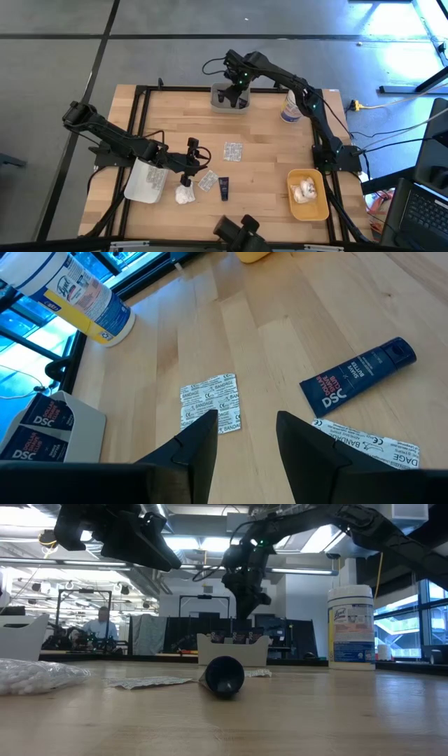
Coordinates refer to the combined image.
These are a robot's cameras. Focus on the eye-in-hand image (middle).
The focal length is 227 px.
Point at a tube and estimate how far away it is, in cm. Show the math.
Pixel: (357, 383)
Opposite edges: (352, 358), (367, 388)
Size in pixels = sqrt((367 - 352)^2 + (388 - 358)^2) = 34 px
True size: about 3.3 cm
Depth = focal length * true size / size in pixels = 227 * 3.3 / 34 = 22.0 cm
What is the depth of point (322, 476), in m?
0.065
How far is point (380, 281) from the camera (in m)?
0.277
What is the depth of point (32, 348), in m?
2.329
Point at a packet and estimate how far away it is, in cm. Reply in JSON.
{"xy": [209, 403], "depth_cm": 31.1}
